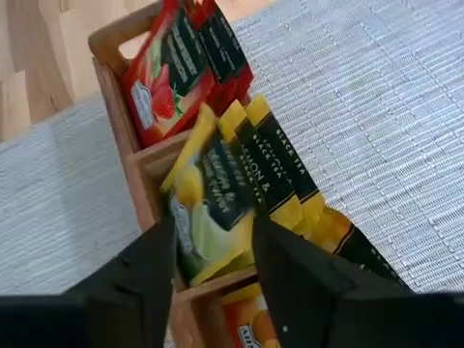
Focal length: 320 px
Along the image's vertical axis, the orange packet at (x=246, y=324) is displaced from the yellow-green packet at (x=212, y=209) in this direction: down.
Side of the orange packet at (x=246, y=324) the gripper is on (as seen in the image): left
